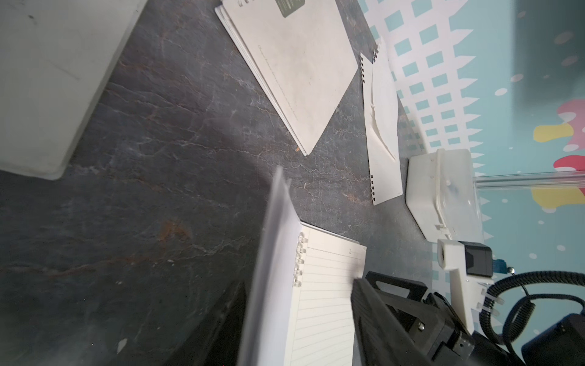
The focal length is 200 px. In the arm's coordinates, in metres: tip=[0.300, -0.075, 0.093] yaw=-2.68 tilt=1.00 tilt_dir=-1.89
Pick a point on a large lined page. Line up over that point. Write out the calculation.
Large lined page: pixel (320, 343)
Spot straight below the gripper: (212, 265)
Offset right in the picture ≈ 0.134 m
Offset up in the picture ≈ -0.101 m
Picture right, in the arm's axes = (cos(yaw), sin(yaw)) = (cos(-2.68), sin(-2.68)) = (-0.895, -0.445)
Picture up, in the arm's axes = (-sin(yaw), cos(yaw)) = (0.445, -0.895)
Move = offset right × picture right + offset up × picture up = 0.134 × (-0.895, -0.445) + (-0.101) × (0.445, -0.895) = (-0.165, 0.031) m
New position = tip + move = (0.300, -0.075) + (-0.165, 0.031) = (0.135, -0.044) m
Length of the move = √((-0.165)² + 0.031²) = 0.168 m
Lined up before the move (within 0.02 m)? 0.168 ≥ 0.02, so no
